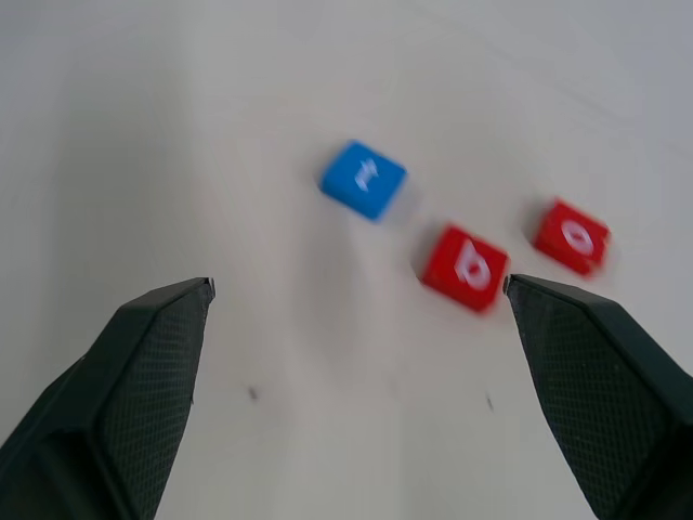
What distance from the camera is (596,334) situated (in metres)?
0.07

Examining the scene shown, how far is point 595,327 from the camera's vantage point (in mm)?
69

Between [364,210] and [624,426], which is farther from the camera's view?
[364,210]

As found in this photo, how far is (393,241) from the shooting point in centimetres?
19.2

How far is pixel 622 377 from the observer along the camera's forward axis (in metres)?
0.06

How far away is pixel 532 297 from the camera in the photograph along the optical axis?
3.65 inches

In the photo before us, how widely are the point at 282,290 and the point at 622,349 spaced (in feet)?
0.41

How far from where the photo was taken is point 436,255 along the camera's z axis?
0.18 meters

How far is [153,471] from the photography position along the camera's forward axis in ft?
0.23

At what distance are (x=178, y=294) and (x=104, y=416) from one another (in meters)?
0.03

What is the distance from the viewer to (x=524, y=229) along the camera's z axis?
0.21m

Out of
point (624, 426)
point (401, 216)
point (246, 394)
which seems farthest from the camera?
point (401, 216)

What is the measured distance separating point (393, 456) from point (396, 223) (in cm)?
9.9

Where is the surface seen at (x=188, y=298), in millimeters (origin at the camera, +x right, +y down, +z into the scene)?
(-32, 8, 89)

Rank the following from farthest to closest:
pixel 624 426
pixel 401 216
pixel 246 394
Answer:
pixel 401 216, pixel 246 394, pixel 624 426

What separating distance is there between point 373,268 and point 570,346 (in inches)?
4.40

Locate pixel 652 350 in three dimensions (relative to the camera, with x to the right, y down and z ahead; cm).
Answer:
(4.8, 1.4, 6.4)

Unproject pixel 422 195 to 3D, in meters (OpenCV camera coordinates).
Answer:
(0.040, -0.031, 0.207)

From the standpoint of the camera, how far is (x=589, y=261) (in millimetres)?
193

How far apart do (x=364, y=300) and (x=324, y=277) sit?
19 mm

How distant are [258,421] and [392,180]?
4.65 inches

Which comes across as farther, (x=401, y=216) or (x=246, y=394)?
(x=401, y=216)
